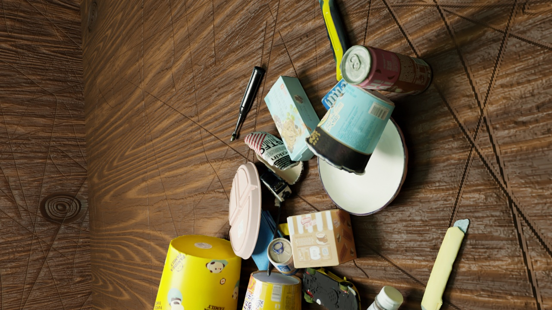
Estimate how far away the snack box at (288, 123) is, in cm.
82.4
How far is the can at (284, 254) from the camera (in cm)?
79.1
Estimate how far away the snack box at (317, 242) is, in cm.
72.8
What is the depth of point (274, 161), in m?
0.837
